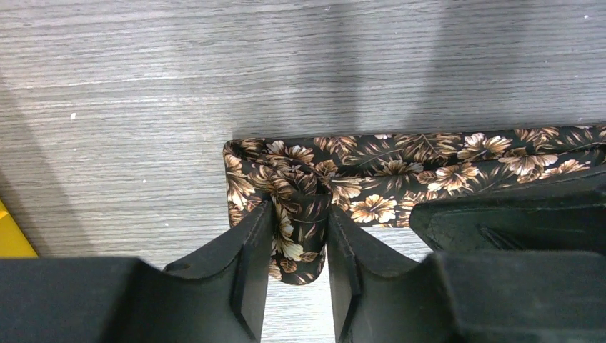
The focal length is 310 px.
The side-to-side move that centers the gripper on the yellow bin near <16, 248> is 0.160 m to the left.
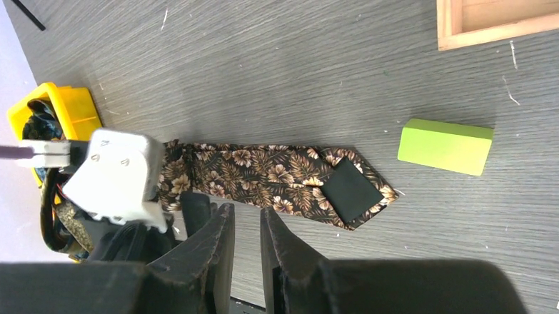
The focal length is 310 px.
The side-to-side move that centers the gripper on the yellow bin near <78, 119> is 0.258 m to the left.
